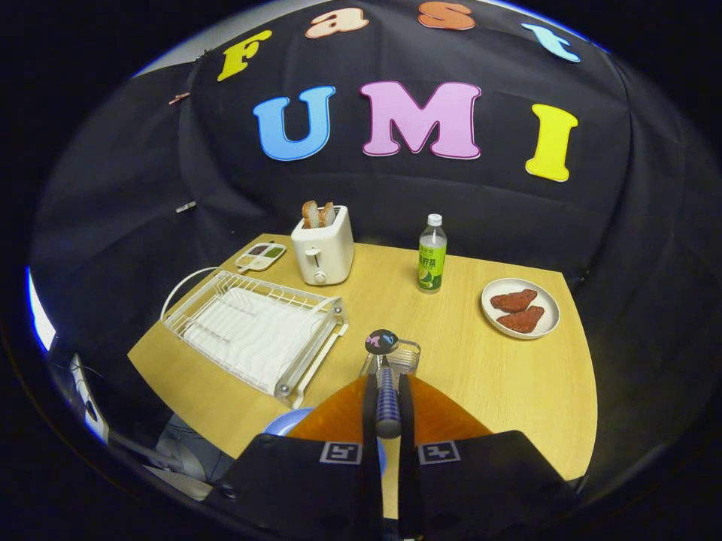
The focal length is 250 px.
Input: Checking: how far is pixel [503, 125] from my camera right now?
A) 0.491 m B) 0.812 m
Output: A
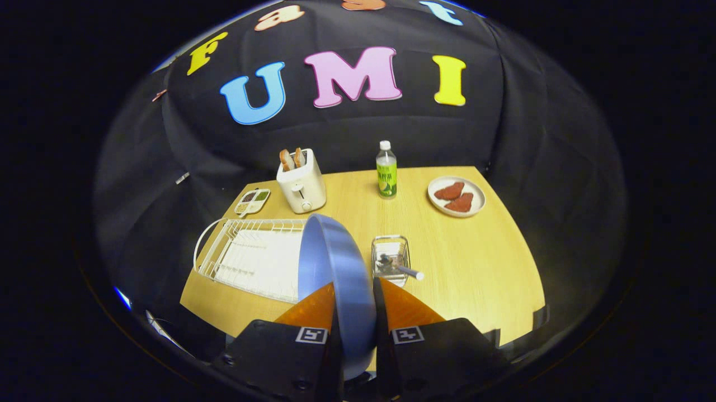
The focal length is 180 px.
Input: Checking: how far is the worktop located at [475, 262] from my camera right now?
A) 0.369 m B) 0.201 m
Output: A
